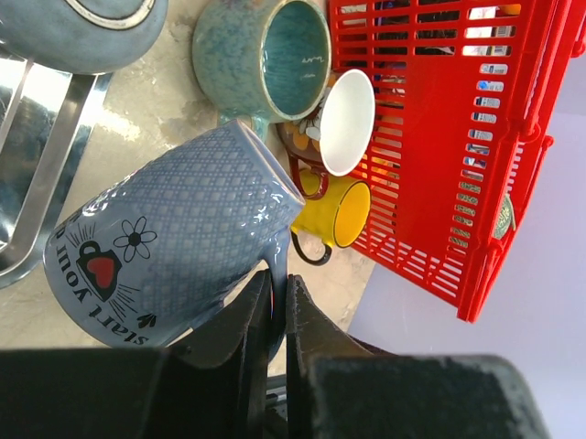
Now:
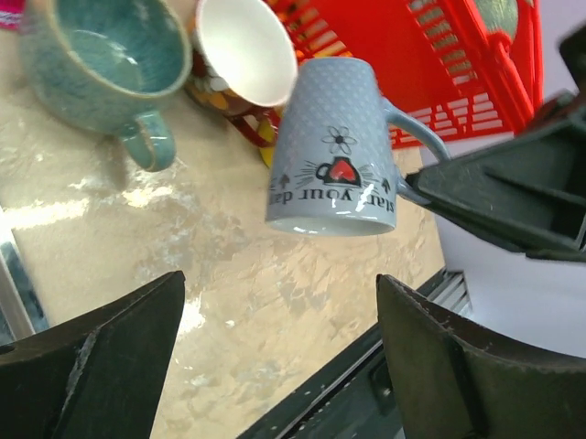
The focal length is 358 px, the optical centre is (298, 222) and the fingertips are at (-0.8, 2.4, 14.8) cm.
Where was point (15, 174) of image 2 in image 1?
[129, 79]
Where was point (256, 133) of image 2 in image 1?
[298, 174]
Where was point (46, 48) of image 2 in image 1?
[245, 30]
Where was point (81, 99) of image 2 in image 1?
[233, 77]
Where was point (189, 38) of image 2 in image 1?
[323, 91]
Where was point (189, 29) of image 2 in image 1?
[327, 85]
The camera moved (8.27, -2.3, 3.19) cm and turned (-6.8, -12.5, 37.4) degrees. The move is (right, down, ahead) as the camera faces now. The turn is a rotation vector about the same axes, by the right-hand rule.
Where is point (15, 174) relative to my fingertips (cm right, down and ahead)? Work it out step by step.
Match in image 1: (129, 79)
Lens distortion: small
With the camera's turn undone = (129, 79) rotated by (6.8, 12.5, -37.4) degrees = (148, 150)
Shift in x = 148 - 15 = 133 px
Pixels from centre = 148 - 298 = -150 px
Depth = (focal length · move right - pixels from centre · move ahead) / shift = (358 · 8.27 - (-150) · 3.19) / 133 = (2960.66 - (-478.5)) / 133 = 3439.16 / 133 = 25.9 cm
Right of the camera ≈ -20.8 cm
Down from the camera ≈ -3.5 cm
Offset = (right, down, depth) - fingertips = (-20.8, -3.5, 25.9) - (-0.8, 2.4, 14.8) = (-20.0, -5.9, 11.1) cm
Between the fingers? no
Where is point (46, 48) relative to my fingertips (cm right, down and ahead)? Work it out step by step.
Match in image 1: (245, 30)
Lens distortion: small
With the camera's turn undone = (245, 30) rotated by (6.8, 12.5, -37.4) degrees = (196, 35)
Shift in x = 196 - 46 = 150 px
Pixels from centre = 196 - 298 = -102 px
Depth = (focal length · move right - pixels from centre · move ahead) / shift = (358 · 8.27 - (-102) · 3.19) / 150 = (2960.66 - (-325.38)) / 150 = 3286.04 / 150 = 21.9 cm
Right of the camera ≈ -15.7 cm
Down from the camera ≈ -10.8 cm
Offset = (right, down, depth) - fingertips = (-15.7, -10.8, 21.9) - (-0.8, 2.4, 14.8) = (-14.9, -13.2, 7.1) cm
Between the fingers? no
